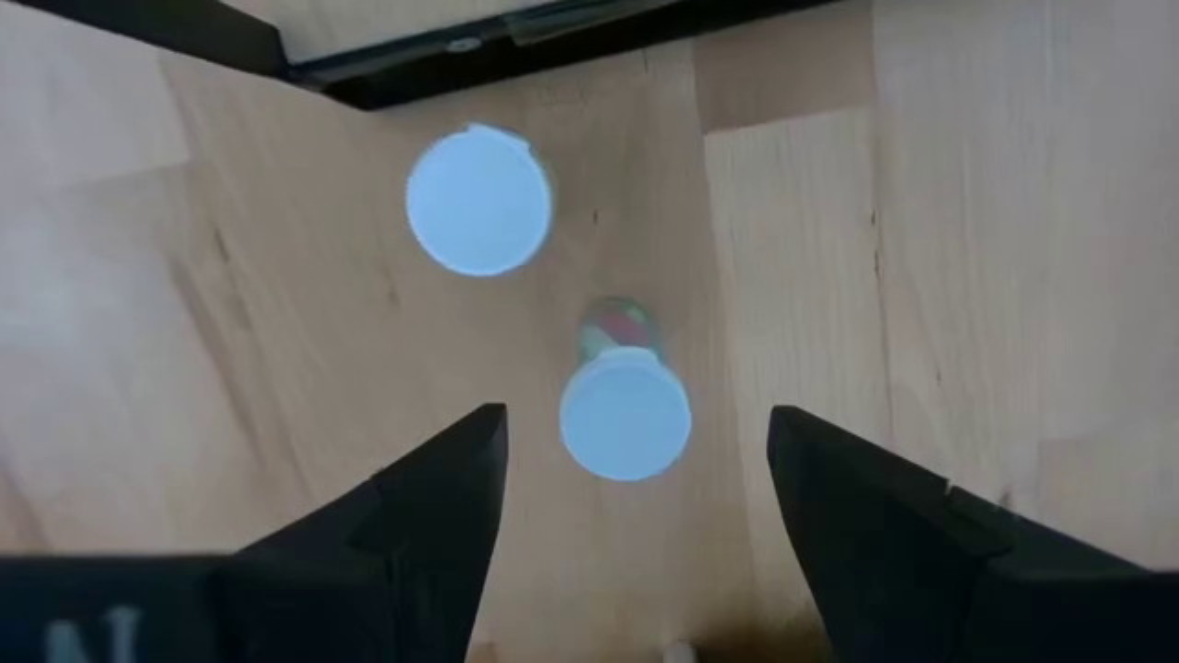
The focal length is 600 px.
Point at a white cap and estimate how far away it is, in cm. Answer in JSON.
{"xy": [476, 186], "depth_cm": 10.5}
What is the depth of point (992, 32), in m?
0.152
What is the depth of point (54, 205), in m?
0.169
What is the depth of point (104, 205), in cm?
16.9
